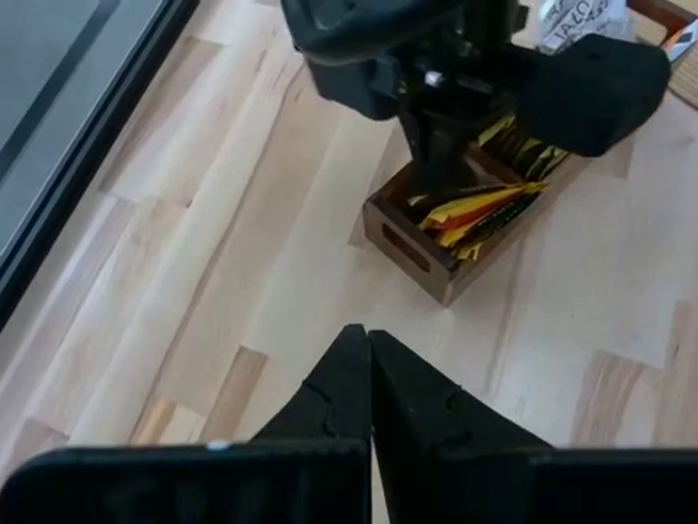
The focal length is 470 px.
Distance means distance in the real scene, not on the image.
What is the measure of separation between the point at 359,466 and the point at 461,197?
0.253m

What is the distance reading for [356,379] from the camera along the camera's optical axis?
0.078 m

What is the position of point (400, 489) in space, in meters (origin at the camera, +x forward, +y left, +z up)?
(0.076, -0.008, -0.037)

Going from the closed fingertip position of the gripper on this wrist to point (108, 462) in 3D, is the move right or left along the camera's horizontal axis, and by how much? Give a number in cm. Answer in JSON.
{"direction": "left", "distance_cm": 2.4}

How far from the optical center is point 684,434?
0.286m

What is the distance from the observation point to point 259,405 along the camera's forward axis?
31.4cm

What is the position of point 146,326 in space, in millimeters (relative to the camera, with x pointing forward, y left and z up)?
(341, 150, -48)

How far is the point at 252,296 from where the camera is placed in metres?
0.342

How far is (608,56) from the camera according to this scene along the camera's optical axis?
199 mm

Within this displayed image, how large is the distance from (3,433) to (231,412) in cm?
16.9

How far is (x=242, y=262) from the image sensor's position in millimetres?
353

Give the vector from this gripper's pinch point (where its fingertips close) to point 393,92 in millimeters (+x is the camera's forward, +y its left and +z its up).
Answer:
(90, -13, 91)

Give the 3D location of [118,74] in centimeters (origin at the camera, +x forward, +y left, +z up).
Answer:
(41.1, 20.6, 16.7)

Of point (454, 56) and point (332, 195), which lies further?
point (332, 195)

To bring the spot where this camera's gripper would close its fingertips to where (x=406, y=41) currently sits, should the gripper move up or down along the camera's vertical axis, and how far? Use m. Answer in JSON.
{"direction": "up", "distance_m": 0.104}

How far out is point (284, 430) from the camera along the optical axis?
6.2 centimetres

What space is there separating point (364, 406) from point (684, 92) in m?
0.417

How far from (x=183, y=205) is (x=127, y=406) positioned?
15.7cm

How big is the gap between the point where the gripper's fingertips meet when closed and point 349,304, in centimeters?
22.4

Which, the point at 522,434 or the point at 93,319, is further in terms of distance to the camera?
the point at 93,319

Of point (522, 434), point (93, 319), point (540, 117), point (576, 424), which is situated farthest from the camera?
point (93, 319)

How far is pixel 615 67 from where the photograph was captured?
0.192m

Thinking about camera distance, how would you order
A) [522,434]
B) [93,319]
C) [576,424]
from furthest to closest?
[93,319]
[576,424]
[522,434]

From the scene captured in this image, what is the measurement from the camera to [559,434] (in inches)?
11.50

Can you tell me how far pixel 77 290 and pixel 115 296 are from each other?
1.30 inches

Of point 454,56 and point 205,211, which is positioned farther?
point 205,211

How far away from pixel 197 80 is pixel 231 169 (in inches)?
4.09
